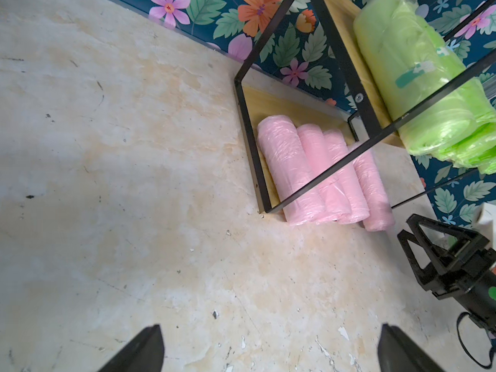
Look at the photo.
From the end effector fingertips to the pale pink roll at pixel (279, 141) it is 10.4 inches.
